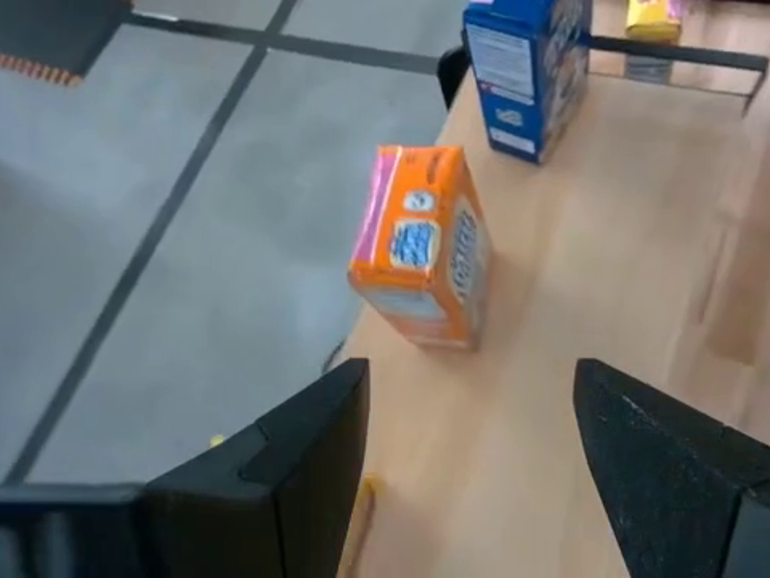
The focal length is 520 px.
**Question:** Fingertips: closer than 0.21 m to the orange cereal box located at column 419, row 262? Return a boolean.
**Answer:** True

**Question:** Does the small blue cardboard cereal box located at column 526, row 32 lie left or right of the jaws?
**Answer:** Right.

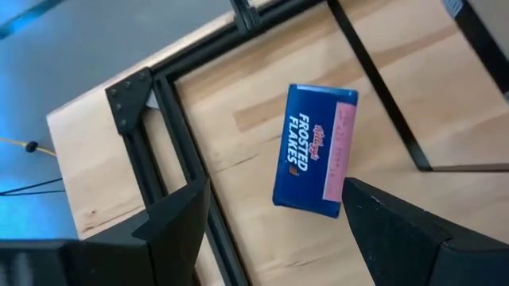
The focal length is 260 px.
**Question:** Fingertips: closer than 0.1 m to the small blue cardboard cereal box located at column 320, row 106? Return a boolean.
**Answer:** True

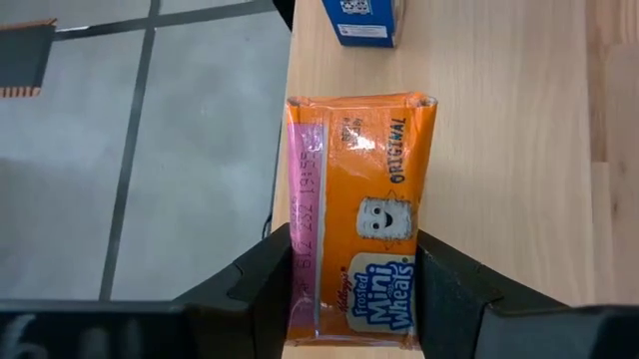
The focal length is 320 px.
**Question:** Fingertips: closer than 0.057 m to the orange cereal box located at column 360, row 138? Return a boolean.
**Answer:** True

